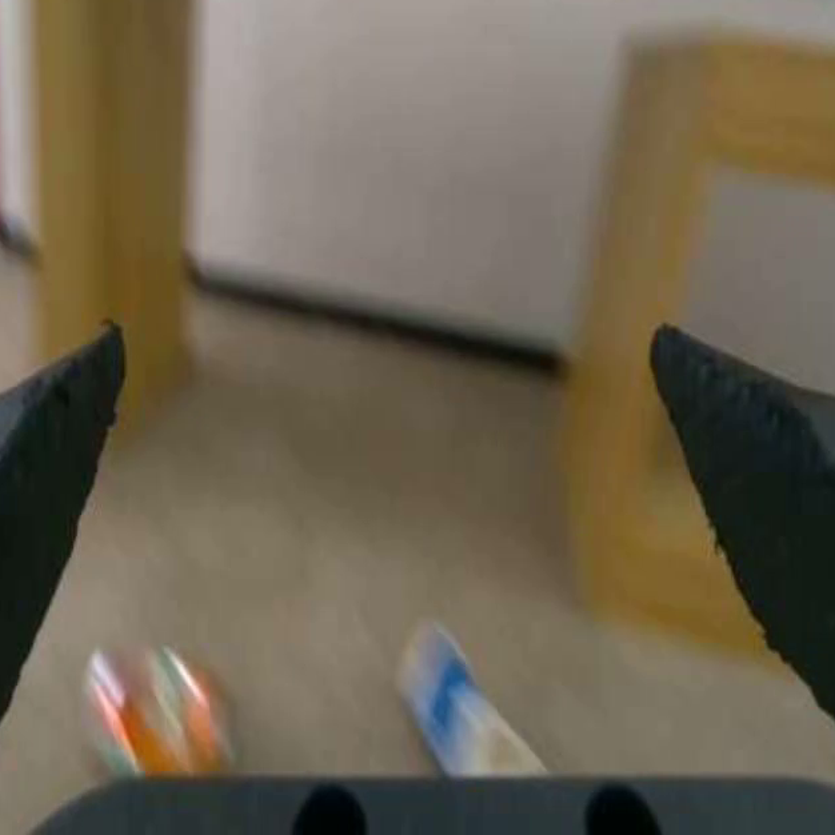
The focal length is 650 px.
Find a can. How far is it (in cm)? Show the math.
Location: (158, 708)
Edge pixels: (89, 714), (225, 708)
Span in pixels = √((225 - 89)² + (714 - 708)²) = 136 px
Physical span ≈ 10.7 cm
Distance = focal length × physical span / span in pixels = 650 × 10.7 / 136 = 51.1 cm
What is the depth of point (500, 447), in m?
1.00
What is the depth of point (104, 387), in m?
0.12
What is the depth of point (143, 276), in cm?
95.2
